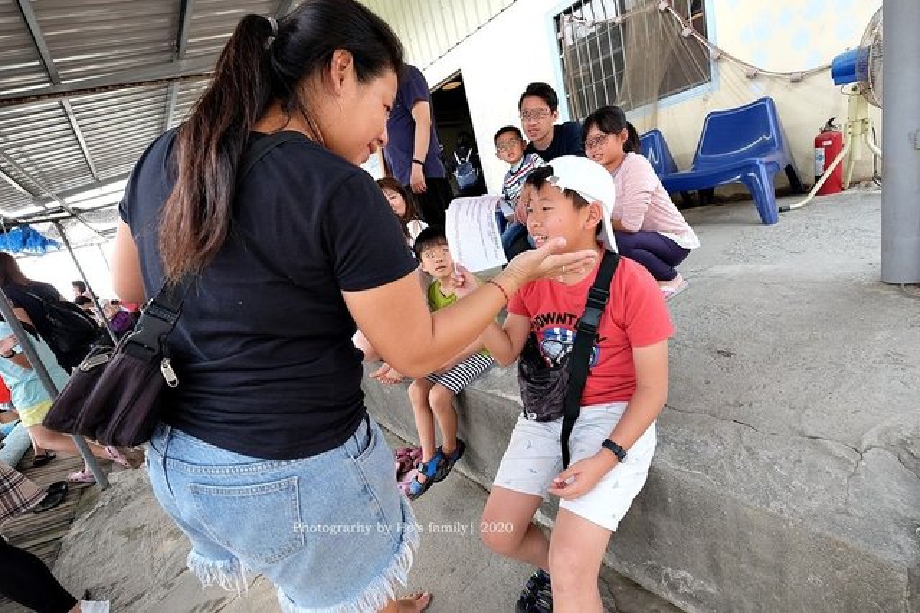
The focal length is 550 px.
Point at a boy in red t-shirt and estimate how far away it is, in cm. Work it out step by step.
Location: (602, 397)
Endpoints: (567, 609), (598, 164)
Size in the image = √((598 − 567)² + (609 − 164)²) = 446 px
Physical size ≈ 104.5 cm
Distance from the camera = focal length × physical size / size in the image = 550 × 104.5 / 446 = 128.9 cm
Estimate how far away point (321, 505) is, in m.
0.97
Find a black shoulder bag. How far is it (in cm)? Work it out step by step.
Location: (133, 363)
Endpoints: (87, 435), (280, 133)
Size in the image = √((280 − 87)² + (435 − 133)²) = 358 px
Physical size ≈ 59.6 cm
Distance from the camera = focal length × physical size / size in the image = 550 × 59.6 / 358 = 91.6 cm
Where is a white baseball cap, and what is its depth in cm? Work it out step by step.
Location: (588, 189)
Endpoints: (563, 156), (616, 252)
Size in the image = √((616 − 563)² + (252 − 156)²) = 110 px
Physical size ≈ 25.6 cm
Distance from the camera = focal length × physical size / size in the image = 550 × 25.6 / 110 = 128.0 cm
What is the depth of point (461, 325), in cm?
98.0
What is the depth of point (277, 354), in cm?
91.8
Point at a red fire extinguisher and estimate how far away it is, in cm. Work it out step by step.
Location: (827, 157)
Endpoints: (828, 120), (830, 193)
Size in the image = √((830 − 828)² + (193 − 120)²) = 73 px
Physical size ≈ 42.2 cm
Distance from the camera = focal length × physical size / size in the image = 550 × 42.2 / 73 = 317.9 cm
